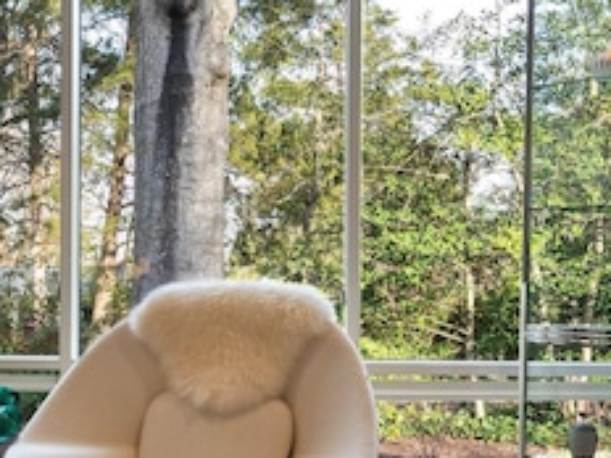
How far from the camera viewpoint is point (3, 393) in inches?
139

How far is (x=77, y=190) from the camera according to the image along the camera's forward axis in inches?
159

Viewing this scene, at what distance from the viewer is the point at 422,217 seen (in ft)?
13.3

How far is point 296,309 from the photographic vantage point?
11.2 ft

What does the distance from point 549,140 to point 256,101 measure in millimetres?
1060

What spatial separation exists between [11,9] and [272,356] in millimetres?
1671

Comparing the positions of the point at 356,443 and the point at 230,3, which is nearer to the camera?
the point at 356,443

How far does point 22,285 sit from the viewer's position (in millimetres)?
4041

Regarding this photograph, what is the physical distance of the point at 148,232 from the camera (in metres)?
4.05

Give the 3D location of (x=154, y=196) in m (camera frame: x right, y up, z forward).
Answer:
(-0.55, 0.12, 4.05)

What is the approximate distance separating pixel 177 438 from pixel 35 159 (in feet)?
4.19

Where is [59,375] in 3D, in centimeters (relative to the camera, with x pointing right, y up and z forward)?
(-89, -53, 400)

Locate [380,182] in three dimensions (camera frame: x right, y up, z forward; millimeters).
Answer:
(262, 162, 4048)

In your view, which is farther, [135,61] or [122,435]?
[135,61]

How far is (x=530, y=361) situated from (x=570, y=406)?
19 centimetres

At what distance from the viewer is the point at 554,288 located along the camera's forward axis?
356 centimetres

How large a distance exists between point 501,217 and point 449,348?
19.6 inches

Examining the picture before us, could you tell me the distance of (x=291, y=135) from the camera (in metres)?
4.05

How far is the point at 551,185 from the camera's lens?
11.7 feet

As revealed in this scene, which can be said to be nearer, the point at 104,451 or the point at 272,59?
the point at 104,451

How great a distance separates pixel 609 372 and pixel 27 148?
2171mm
